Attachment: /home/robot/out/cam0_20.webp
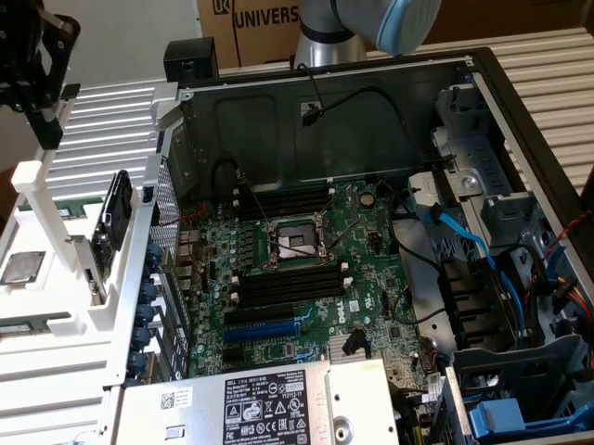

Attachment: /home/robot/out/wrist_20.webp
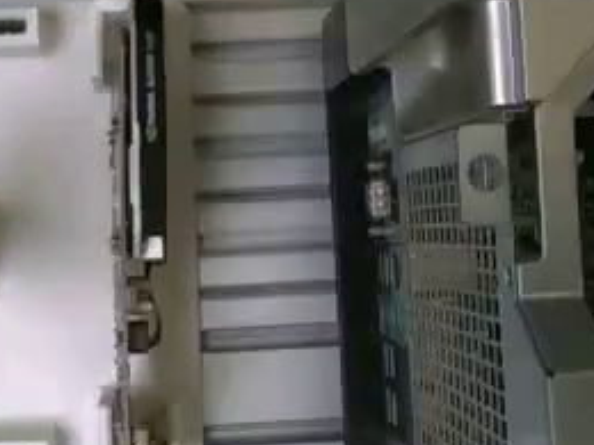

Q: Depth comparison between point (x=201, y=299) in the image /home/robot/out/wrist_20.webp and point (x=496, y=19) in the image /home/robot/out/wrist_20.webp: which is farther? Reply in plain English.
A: Looks like point (x=201, y=299) in the image /home/robot/out/wrist_20.webp.
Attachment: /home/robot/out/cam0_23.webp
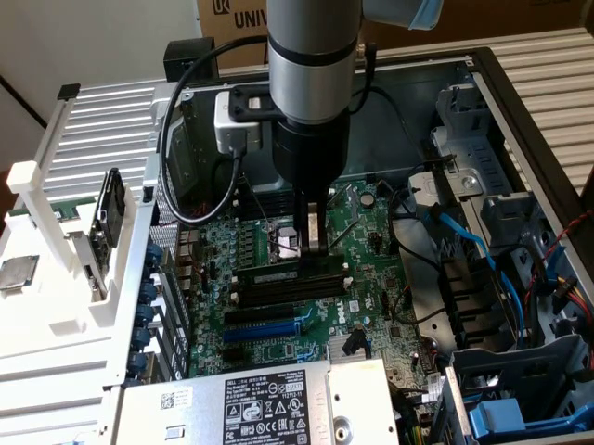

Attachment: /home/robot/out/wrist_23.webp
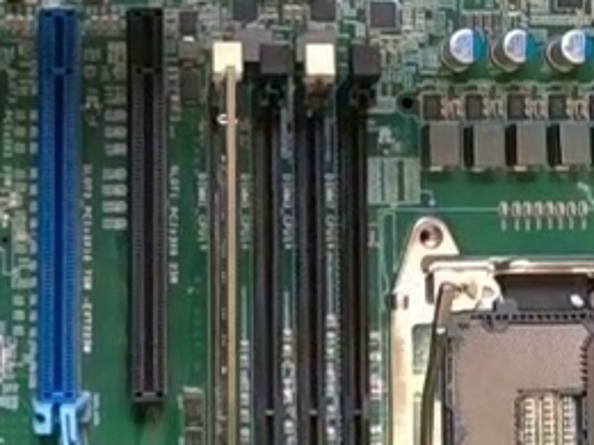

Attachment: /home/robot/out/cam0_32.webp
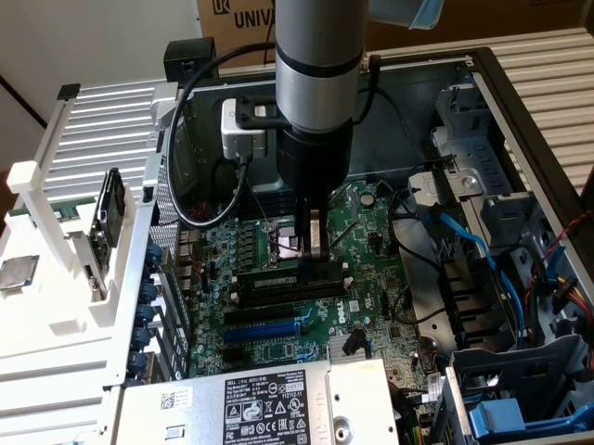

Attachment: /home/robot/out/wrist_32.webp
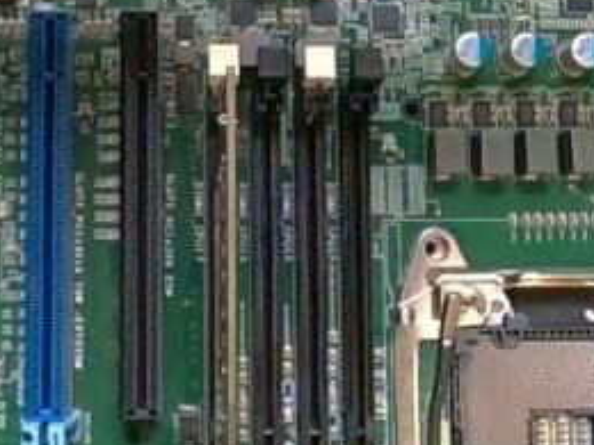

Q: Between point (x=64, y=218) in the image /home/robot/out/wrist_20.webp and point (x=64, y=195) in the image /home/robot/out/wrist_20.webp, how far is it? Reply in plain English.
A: About 0.9 centimeters, straight-line.
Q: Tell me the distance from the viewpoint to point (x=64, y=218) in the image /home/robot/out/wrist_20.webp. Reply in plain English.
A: Close to 35.0 centimeters.
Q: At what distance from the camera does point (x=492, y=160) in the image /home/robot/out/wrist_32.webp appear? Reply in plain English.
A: Roughly 21.3 centimeters.
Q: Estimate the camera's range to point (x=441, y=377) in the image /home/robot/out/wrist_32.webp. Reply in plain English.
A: Close to 21.3 centimeters.
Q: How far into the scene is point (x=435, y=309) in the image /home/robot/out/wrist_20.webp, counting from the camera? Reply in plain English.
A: Roughly 29.2 centimeters.
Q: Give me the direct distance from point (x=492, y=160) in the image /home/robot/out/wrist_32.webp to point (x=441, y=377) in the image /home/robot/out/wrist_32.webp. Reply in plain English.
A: Somewhere around 5.1 centimeters.
